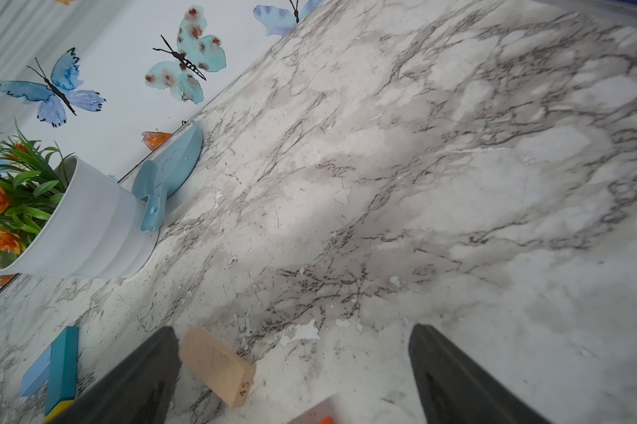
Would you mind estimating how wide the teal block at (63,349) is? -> I'd say 0.035 m.
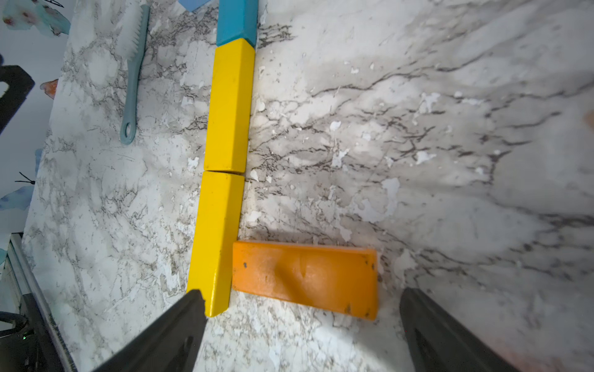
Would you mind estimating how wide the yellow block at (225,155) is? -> I'd say 0.032 m.
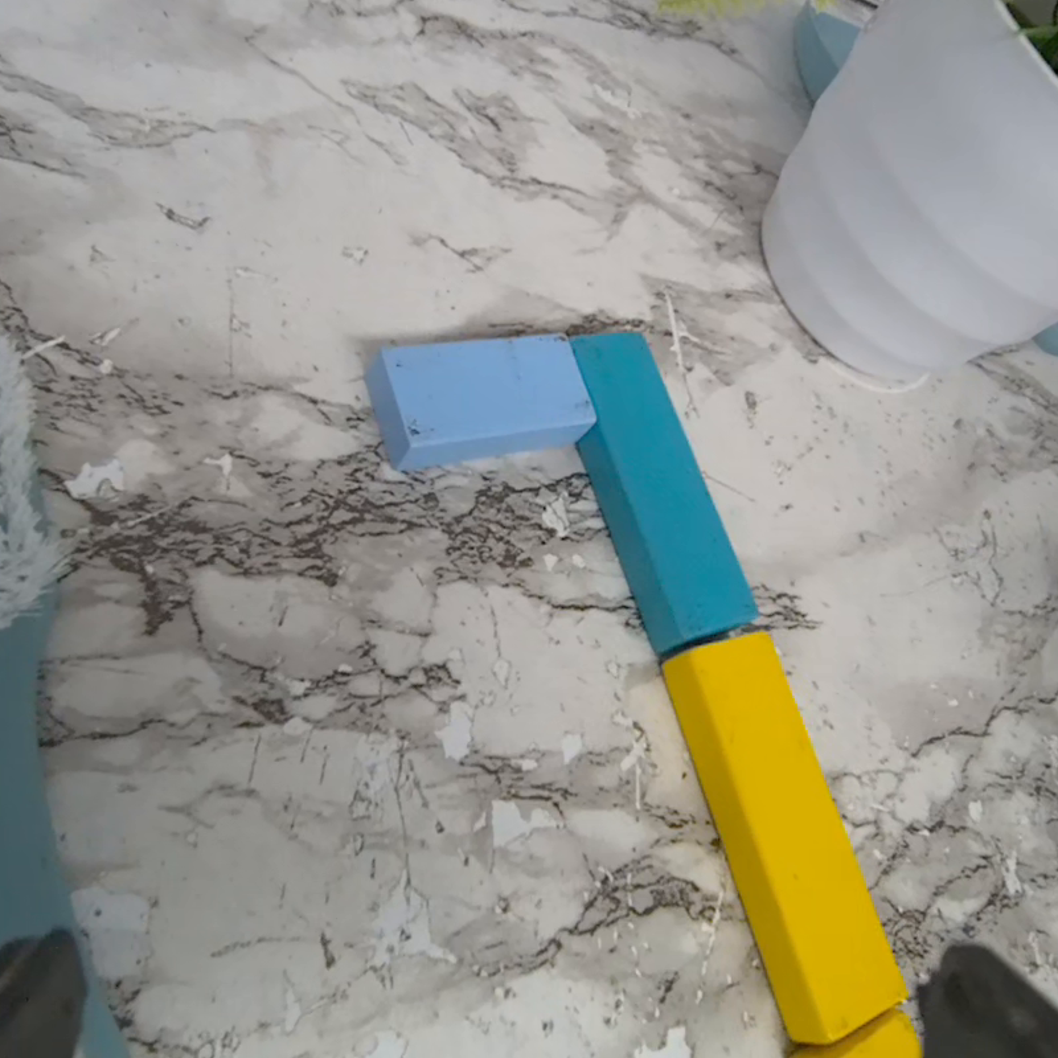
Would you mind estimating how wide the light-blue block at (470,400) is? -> I'd say 0.031 m.
